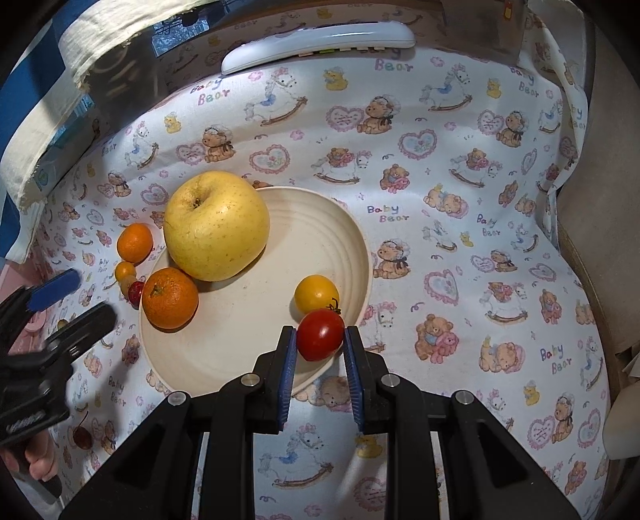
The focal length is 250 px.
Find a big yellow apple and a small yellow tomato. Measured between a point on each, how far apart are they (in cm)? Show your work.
Big yellow apple: at (216, 225), depth ≈ 14.6 cm
Small yellow tomato: at (316, 293), depth ≈ 15.1 cm
Offset across the image ≈ 7.7 cm
Depth offset = 15.1 − 14.6 = 0.5 cm
Straight-line distance = √(offset across the image² + depth offset²) = √(7.7² + 0.5²) = 7.7 cm
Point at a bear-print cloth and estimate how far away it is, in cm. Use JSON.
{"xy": [460, 240], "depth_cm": 22.0}
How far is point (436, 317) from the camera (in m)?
0.154
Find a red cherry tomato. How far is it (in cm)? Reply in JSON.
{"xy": [320, 334], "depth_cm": 11.3}
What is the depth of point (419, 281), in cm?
17.3
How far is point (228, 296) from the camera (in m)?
0.189
